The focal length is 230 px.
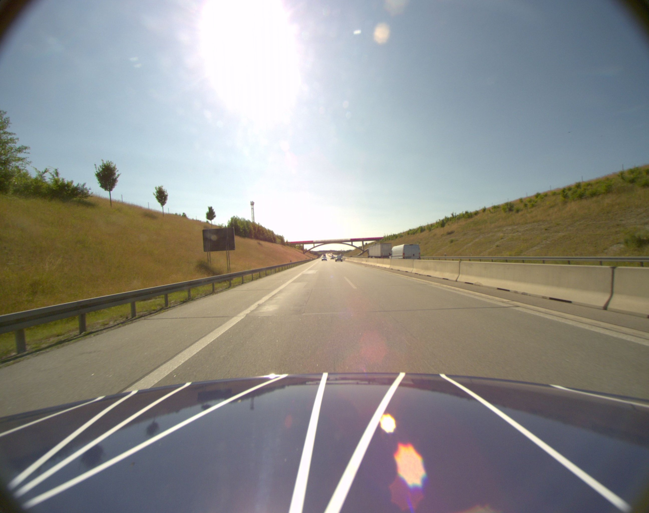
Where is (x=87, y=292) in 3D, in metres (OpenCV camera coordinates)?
(-10.51, 1.48, 10.04)

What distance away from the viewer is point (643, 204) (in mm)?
23276

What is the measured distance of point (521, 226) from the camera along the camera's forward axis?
37334mm

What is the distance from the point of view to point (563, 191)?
118 feet

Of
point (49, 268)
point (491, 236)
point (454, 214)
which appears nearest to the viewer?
point (49, 268)

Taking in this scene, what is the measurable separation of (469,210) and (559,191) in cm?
2797

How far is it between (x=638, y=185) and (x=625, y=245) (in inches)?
565

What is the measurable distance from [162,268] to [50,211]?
8.85 meters

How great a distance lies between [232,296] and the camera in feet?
33.0

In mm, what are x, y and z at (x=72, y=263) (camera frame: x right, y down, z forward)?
(-13152, 247, 11836)

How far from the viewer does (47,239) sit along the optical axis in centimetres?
1267

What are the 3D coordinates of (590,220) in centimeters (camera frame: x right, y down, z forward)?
(3100, -451, 2673)

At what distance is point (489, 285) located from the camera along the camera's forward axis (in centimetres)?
912

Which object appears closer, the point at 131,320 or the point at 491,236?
the point at 131,320

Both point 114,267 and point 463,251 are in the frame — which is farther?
point 463,251

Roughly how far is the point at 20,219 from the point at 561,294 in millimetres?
25430

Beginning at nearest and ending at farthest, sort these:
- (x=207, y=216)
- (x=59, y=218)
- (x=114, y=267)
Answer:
(x=114, y=267) → (x=59, y=218) → (x=207, y=216)

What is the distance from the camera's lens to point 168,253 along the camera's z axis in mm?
19920

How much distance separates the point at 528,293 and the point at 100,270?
62.0 feet

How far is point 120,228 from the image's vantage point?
65.7ft

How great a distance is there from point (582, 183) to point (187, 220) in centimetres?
7128

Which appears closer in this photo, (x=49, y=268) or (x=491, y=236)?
(x=49, y=268)

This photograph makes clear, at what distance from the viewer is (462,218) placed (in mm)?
68123
